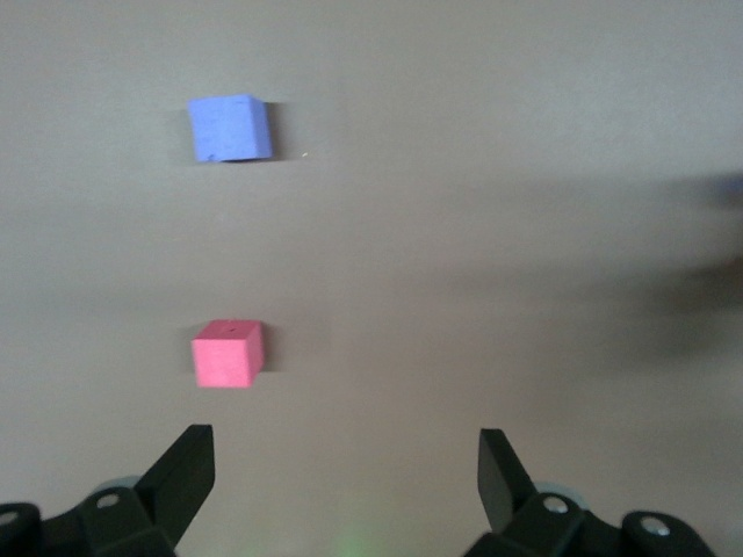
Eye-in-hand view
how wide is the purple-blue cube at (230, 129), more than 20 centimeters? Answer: No
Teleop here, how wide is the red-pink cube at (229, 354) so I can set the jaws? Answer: Maybe 8 centimeters.
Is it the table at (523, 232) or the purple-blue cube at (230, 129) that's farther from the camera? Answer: The more distant is the table.
